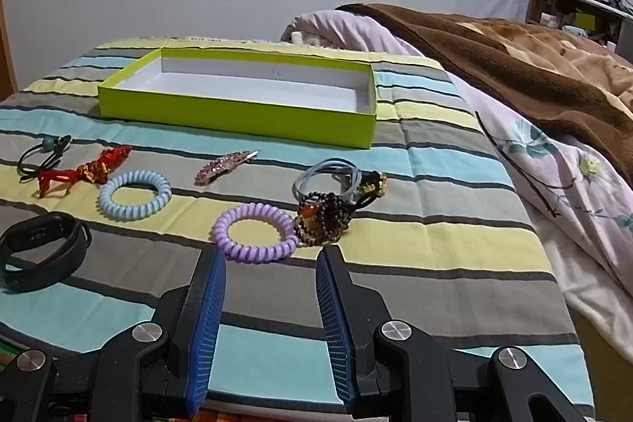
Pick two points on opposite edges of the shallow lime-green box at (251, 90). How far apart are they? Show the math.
True size ≈ 29.2 cm
Edges: (113, 74), (375, 106)
Apparent size = sqrt((375 - 113)^2 + (106 - 74)^2) = 264 px
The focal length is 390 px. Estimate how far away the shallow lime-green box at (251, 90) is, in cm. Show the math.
Depth = focal length * true size / apparent size = 390 * 29.2 / 264 = 43.1 cm
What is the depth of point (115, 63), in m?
0.543
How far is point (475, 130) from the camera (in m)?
0.371
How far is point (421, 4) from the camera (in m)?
1.682
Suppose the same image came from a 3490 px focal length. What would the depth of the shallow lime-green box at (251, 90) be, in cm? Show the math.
Depth = focal length * true size / apparent size = 3490 * 29.2 / 264 = 386.0 cm
